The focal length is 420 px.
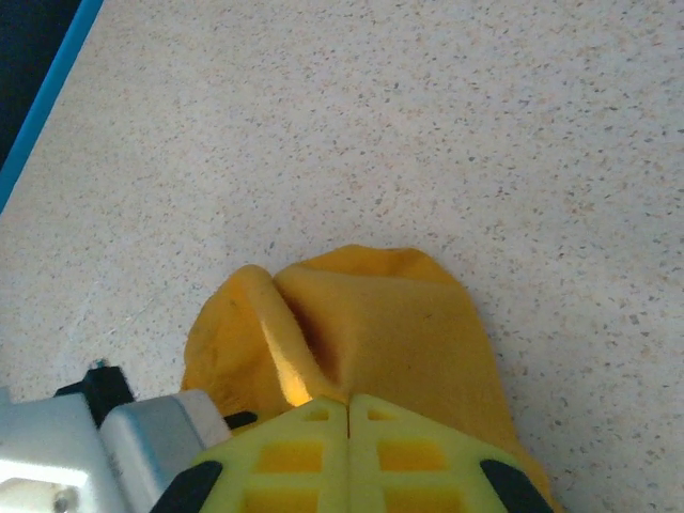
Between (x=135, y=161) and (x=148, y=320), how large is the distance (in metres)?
0.16

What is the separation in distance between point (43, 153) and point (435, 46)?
458 millimetres

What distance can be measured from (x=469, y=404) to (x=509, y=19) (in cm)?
23.3

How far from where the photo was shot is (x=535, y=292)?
22.1 centimetres

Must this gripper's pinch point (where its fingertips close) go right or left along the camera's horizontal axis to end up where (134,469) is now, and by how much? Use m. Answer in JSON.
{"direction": "left", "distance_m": 0.046}

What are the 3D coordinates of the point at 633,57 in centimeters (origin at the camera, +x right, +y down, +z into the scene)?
(15.7, -11.0, 22.4)

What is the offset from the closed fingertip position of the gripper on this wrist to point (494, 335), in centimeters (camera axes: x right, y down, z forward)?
(8.0, 0.5, 13.2)

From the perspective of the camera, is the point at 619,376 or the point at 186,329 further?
the point at 186,329

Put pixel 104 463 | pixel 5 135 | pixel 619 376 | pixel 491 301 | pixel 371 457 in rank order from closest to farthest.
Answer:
pixel 371 457
pixel 104 463
pixel 619 376
pixel 491 301
pixel 5 135

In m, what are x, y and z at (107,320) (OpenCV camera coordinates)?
(-0.209, 0.053, 0.368)

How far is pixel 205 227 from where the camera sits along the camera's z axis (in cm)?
33.9

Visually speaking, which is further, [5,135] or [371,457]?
[5,135]

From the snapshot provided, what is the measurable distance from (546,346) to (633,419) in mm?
47

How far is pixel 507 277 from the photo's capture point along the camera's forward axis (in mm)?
229

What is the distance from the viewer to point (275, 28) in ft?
1.16

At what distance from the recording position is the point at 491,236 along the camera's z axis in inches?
9.34

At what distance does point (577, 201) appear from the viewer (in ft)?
0.72

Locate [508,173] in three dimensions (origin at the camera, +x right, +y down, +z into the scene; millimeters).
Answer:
(95, -50, 240)

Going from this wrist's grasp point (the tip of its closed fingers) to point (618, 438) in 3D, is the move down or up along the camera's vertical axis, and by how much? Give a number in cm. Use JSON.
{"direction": "down", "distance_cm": 4.8}

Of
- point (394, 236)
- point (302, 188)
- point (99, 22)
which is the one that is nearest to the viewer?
point (394, 236)

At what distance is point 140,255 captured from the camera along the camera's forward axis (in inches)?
14.42

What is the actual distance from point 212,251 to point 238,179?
0.06 m

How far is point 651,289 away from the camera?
198 millimetres

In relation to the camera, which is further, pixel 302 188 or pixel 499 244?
pixel 302 188

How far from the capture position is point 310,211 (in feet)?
0.97

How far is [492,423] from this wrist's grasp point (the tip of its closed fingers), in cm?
13.3

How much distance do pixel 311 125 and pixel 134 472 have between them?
0.27 m
